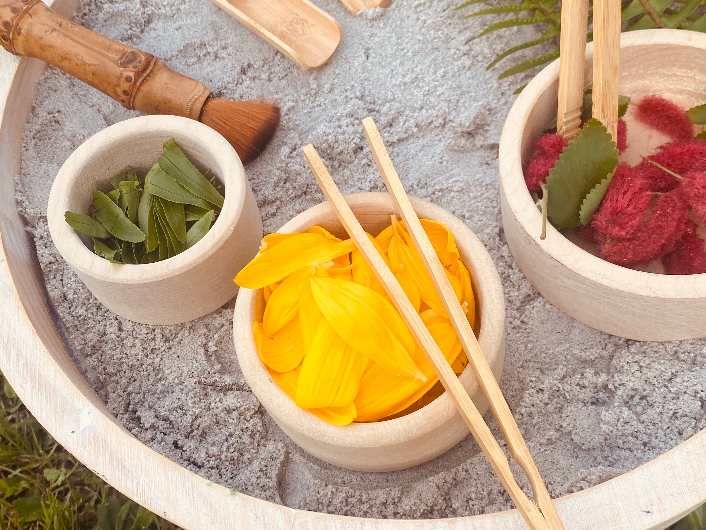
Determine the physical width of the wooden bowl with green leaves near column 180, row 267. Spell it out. seventy-three millimetres
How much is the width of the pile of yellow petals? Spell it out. sixty-nine millimetres
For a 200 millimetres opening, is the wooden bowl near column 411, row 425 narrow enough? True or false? true
